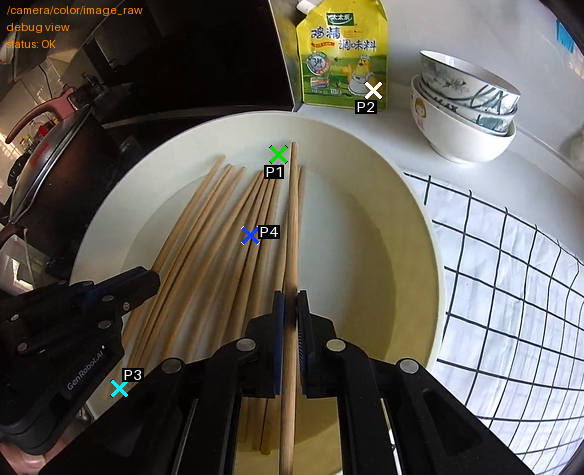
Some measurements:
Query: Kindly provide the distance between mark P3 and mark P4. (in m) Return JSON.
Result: {"answer_m": 0.184}
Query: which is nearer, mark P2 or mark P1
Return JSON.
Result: {"answer": "mark P1"}
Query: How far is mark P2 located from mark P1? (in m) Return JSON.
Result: {"answer_m": 0.183}
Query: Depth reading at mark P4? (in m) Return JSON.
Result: {"answer_m": 0.187}
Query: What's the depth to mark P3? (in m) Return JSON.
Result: {"answer_m": 0.129}
